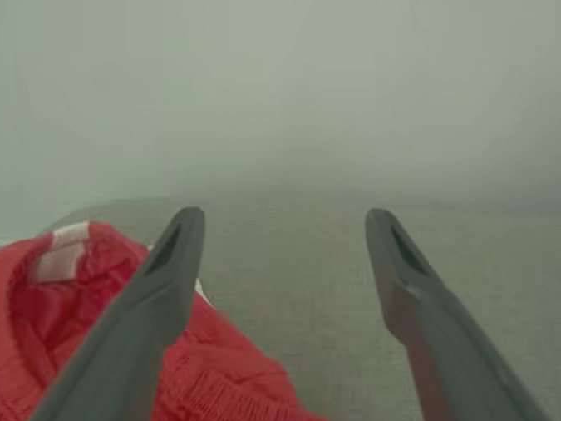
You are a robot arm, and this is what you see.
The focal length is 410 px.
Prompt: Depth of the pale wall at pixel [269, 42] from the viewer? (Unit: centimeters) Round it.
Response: Roughly 37cm from the viewpoint.

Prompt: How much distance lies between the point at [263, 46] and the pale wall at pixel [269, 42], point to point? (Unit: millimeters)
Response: ~7mm

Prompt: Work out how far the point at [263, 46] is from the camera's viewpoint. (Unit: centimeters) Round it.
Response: The depth is 37cm.

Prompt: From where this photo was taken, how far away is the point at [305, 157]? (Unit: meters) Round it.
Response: 0.44m, roughly.

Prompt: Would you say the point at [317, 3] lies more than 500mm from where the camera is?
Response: No.

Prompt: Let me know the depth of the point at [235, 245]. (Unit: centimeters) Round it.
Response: Approximately 29cm.

